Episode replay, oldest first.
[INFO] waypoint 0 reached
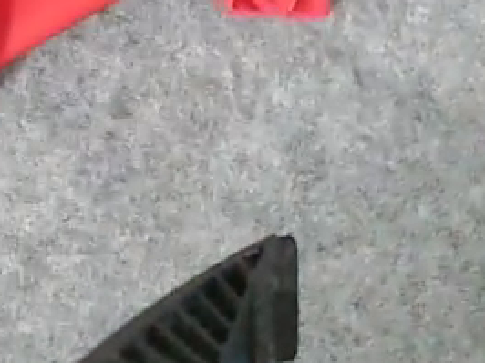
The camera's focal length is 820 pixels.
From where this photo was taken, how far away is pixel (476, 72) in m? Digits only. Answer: 0.249
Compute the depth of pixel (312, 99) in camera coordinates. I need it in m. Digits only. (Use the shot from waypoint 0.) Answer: 0.254
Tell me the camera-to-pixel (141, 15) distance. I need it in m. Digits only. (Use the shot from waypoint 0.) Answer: 0.248
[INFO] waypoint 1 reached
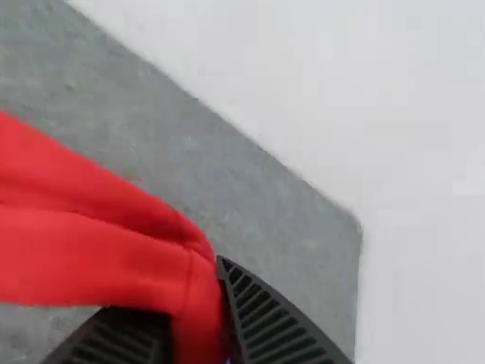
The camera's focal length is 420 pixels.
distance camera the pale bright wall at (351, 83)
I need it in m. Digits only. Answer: 0.470
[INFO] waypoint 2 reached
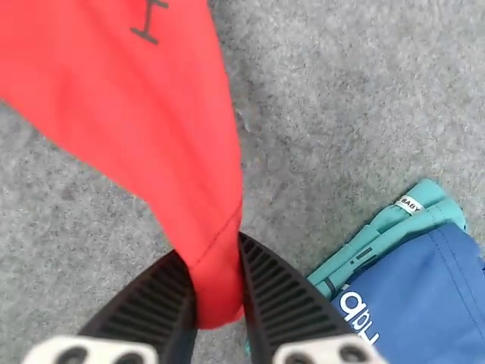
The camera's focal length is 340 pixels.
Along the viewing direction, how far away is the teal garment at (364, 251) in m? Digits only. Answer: 0.227
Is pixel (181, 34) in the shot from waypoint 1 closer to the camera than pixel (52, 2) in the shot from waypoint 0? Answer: no
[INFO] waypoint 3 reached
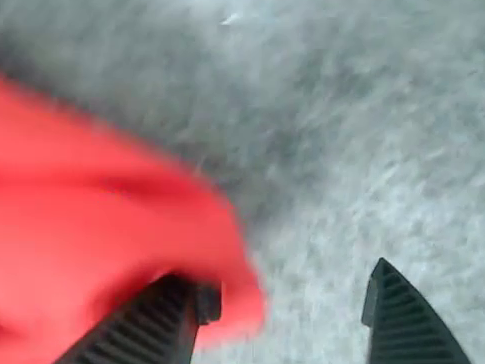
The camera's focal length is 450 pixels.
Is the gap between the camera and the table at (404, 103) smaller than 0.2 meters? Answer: yes
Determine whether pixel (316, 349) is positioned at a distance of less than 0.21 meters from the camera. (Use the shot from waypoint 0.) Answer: no
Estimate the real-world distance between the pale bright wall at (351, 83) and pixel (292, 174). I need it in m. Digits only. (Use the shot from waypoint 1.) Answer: 0.181
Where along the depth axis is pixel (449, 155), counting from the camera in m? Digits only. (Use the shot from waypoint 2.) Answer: 0.266
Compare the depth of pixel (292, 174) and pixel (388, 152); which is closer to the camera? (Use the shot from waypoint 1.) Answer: pixel (388, 152)
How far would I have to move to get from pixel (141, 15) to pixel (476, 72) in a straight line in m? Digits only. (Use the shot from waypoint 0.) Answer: 0.104
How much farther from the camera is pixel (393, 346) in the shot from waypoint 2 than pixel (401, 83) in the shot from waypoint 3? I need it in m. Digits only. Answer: 0.091
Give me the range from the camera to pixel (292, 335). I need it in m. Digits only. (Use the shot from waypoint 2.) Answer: 0.082
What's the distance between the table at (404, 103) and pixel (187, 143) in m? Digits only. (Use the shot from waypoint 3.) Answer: 0.070
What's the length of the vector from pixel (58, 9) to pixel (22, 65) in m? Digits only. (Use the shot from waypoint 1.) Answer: 0.086
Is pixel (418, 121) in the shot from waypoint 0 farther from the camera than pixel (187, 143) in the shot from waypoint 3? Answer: yes
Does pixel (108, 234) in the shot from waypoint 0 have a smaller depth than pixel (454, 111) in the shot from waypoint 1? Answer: yes
